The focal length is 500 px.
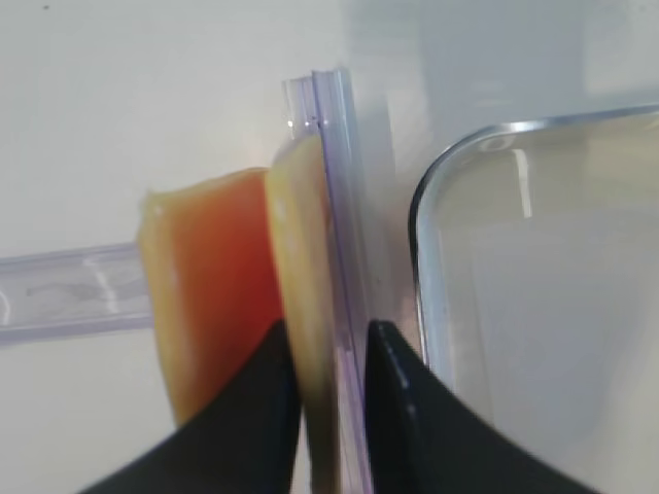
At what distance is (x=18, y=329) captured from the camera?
0.207 m

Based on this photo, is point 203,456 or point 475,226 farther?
point 475,226

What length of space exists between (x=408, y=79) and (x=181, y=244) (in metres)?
0.104

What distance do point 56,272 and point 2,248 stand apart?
0.89 inches

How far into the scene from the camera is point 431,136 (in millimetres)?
170

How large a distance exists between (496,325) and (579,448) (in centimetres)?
6.0

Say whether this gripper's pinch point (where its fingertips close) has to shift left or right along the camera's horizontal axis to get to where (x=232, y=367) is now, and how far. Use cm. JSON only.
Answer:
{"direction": "left", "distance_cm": 2.1}

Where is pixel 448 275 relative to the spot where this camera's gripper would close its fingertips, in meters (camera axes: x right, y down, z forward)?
(0.042, -0.009, 0.062)

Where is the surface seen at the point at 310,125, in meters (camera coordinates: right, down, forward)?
(-0.007, -0.034, 0.172)

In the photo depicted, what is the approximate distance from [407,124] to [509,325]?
0.083 metres

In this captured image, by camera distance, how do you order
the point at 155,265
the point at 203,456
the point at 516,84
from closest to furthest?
the point at 203,456 → the point at 155,265 → the point at 516,84

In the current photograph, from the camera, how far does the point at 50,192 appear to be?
190 millimetres

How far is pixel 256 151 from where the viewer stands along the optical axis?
0.582 ft

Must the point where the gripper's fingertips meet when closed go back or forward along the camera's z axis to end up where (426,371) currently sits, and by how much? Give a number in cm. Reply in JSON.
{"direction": "back", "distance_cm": 2.9}

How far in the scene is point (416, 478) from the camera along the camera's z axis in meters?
0.062

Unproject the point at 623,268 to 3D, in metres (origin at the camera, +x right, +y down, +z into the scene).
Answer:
(0.102, 0.015, 0.177)

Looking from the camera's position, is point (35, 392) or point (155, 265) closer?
point (155, 265)

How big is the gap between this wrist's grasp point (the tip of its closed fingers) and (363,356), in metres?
0.077

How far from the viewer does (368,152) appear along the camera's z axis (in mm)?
174

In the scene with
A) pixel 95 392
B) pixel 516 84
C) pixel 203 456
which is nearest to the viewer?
pixel 203 456

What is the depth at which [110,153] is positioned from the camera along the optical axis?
0.603 feet

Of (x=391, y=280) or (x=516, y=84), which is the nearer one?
(x=516, y=84)

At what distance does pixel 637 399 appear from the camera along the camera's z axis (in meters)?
0.188

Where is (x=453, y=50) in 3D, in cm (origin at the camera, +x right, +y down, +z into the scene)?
(3.9, -5.6, 16.3)

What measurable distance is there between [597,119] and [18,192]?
8.06 inches

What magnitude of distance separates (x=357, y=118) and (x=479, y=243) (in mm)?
62

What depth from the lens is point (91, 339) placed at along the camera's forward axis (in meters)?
0.205
